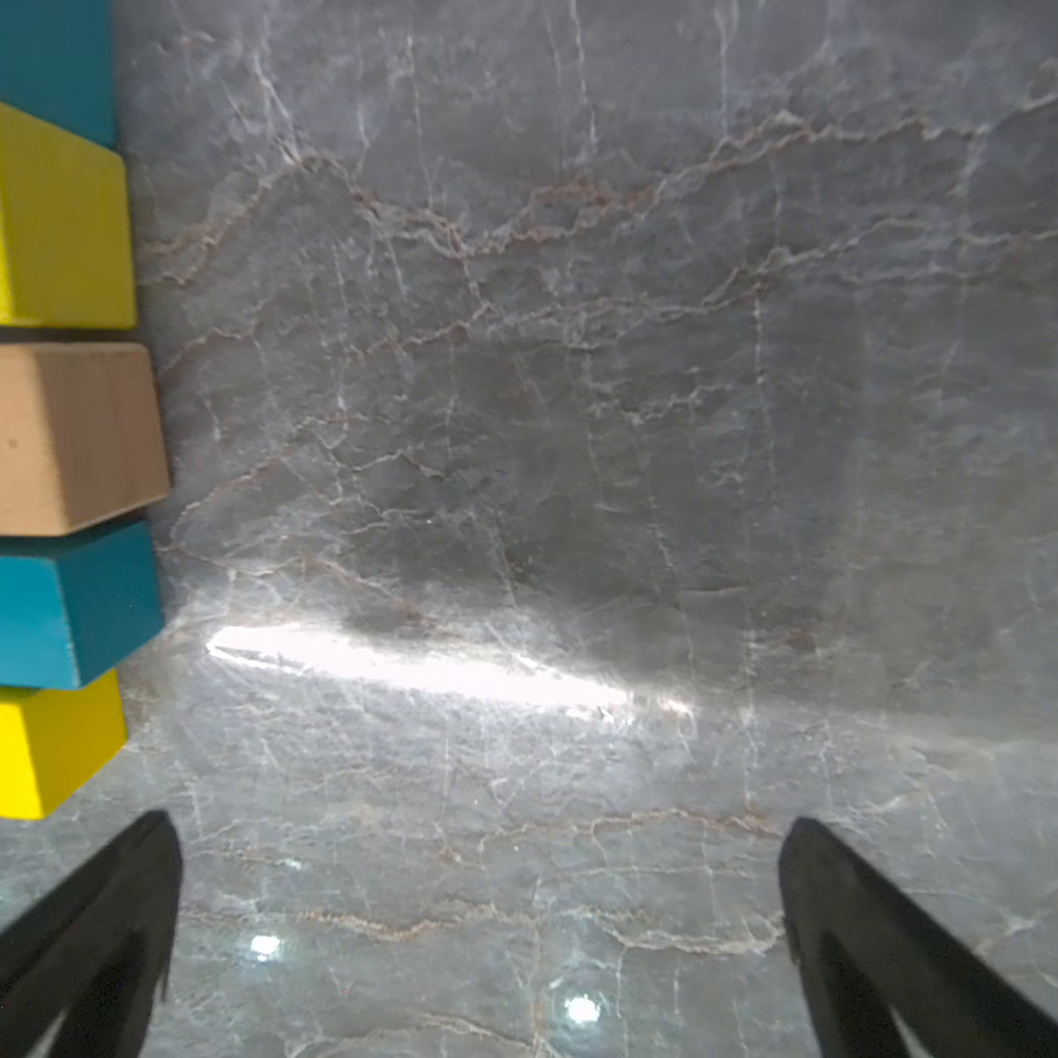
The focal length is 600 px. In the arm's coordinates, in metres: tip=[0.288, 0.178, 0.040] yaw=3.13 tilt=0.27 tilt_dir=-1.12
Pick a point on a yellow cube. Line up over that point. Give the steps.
Yellow cube: at (12, 747)
Where the gripper would land: (494, 726)
Error right in the picture: about -0.093 m
Error up in the picture: about 0.002 m
Picture right, in the arm's axes = (cos(yaw), sin(yaw)) = (cos(3.13), sin(3.13)) = (-1.000, 0.012)
Picture up, in the arm's axes = (-sin(yaw), cos(yaw)) = (-0.012, -1.000)
Move = error right * picture right + error up * picture up = -0.093 * (-1.000, 0.012) + 0.002 * (-0.012, -1.000) = (0.093, -0.003) m
New position = tip + move = (0.288, 0.178) + (0.093, -0.003) = (0.381, 0.175) m
Length of the move = sqrt(0.093^2 + (-0.003)^2) = 0.093 m
Lined up to begin with (within 0.02 m)? 0.093 >= 0.02, so no
